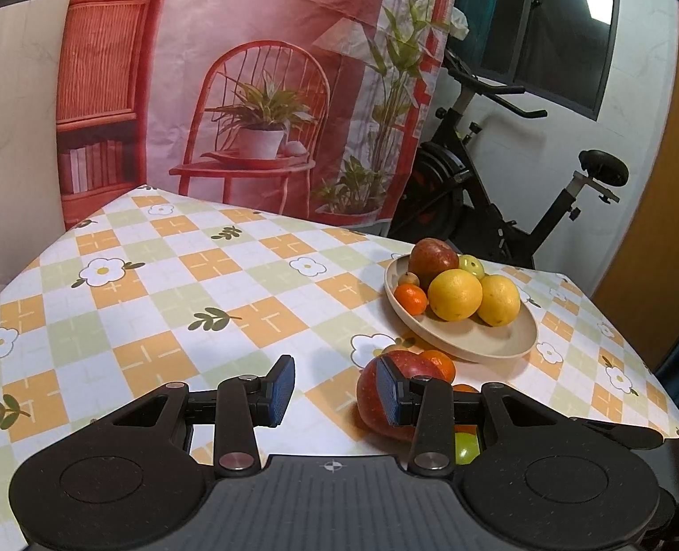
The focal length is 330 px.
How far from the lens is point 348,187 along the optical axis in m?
1.172

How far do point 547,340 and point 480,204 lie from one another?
1.010 meters

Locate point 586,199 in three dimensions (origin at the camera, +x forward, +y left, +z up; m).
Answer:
(1.129, -1.082, 0.344)

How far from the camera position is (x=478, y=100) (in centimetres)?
138.5

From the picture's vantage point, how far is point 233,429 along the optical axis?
71 millimetres

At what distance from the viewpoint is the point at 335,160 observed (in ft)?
3.474

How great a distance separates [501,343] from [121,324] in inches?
15.40

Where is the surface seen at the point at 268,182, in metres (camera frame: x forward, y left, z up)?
(0.928, 0.206, 0.272)

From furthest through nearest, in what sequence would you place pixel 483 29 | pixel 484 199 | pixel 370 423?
pixel 483 29 → pixel 484 199 → pixel 370 423

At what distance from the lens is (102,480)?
0.141ft

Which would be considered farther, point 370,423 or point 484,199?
point 484,199

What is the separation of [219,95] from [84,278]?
598 millimetres

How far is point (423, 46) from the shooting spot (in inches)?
39.33

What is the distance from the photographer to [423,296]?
341 mm

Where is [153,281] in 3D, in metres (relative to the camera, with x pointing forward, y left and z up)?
(0.303, 0.190, -0.005)

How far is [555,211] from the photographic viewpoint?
3.352ft

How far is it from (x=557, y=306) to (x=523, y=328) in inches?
7.09

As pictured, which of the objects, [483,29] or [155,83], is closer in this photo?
[155,83]

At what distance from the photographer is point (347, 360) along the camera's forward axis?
0.918 feet

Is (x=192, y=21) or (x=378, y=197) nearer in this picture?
(x=192, y=21)

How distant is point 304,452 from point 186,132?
0.750 m

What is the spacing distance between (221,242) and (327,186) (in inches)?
29.93

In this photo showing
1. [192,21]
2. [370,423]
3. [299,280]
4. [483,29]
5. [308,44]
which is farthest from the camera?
[483,29]
